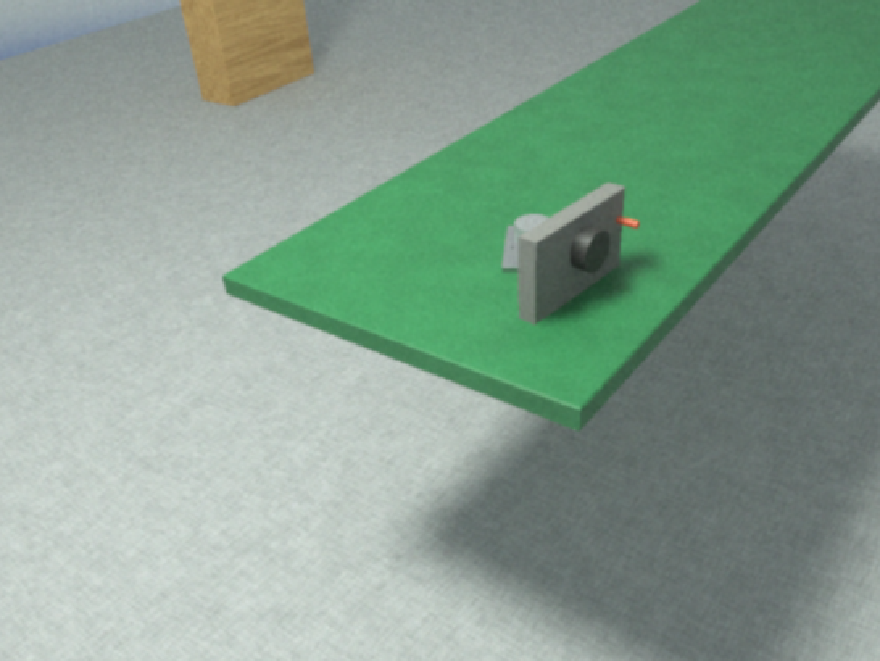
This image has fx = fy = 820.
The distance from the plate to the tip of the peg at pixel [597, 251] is 2 cm.
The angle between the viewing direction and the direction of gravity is 57 deg.
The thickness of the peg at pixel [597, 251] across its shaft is 5 cm.
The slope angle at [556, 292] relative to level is 90 deg.
